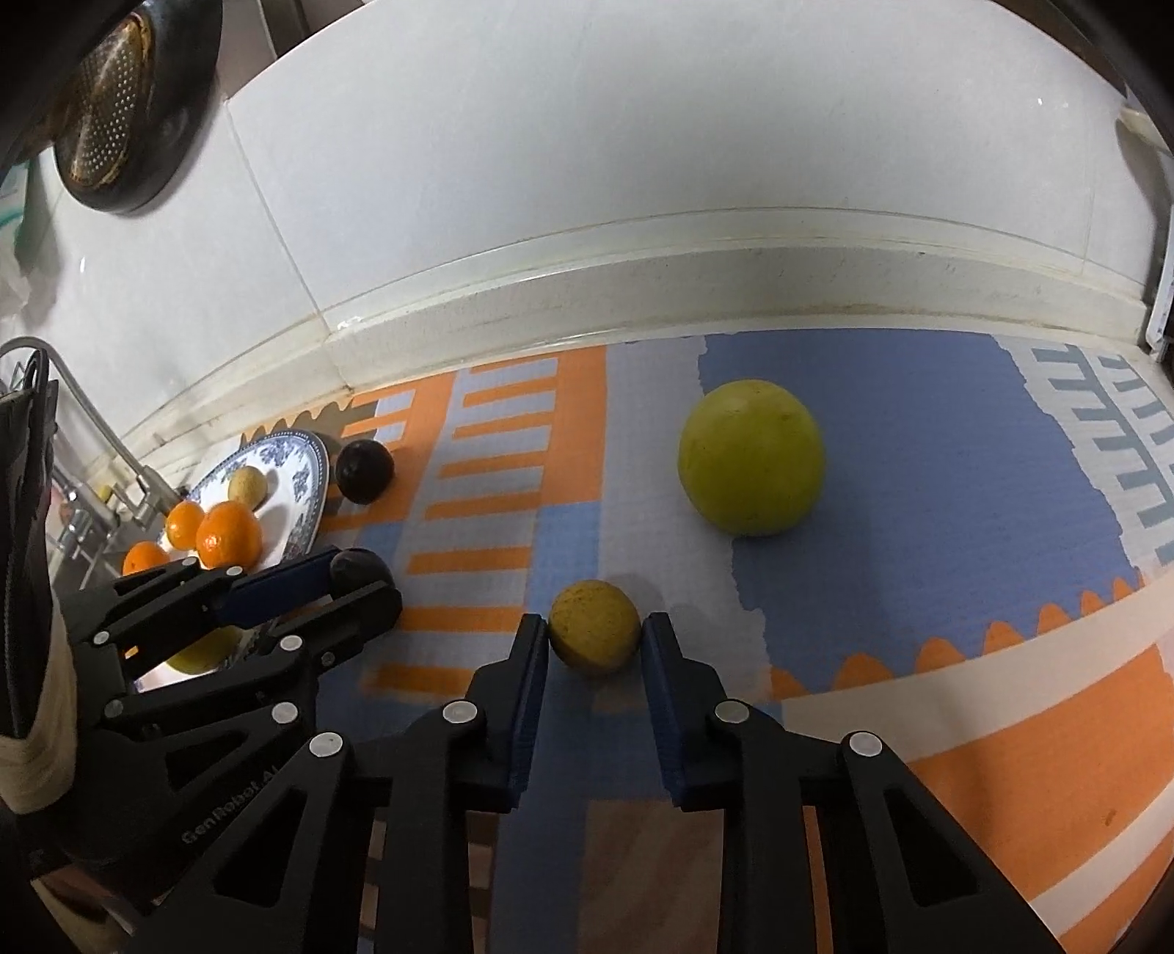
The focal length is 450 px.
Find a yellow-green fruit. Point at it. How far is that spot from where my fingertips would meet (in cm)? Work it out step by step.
Where the fingertips would meet: at (597, 629), depth ≈ 12.9 cm
Yellow-green fruit: at (752, 448), depth ≈ 12.0 cm
Forward = object depth - fingertip depth = 12.0 - 12.9 = -0.9 cm
Right of the fingertips ≈ 4.3 cm
Down from the fingertips ≈ -5.2 cm
Distance = sqrt(forward^2 + right^2 + down^2) = sqrt((-0.9)^2 + 4.3^2 + (-5.2)^2) = 6.8 cm
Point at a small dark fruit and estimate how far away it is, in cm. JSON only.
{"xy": [365, 468], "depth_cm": 18.9}
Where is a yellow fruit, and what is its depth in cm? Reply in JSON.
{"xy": [246, 485], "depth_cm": 20.8}
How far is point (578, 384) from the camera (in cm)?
21.5
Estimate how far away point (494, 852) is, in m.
0.10
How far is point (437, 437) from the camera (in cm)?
21.6
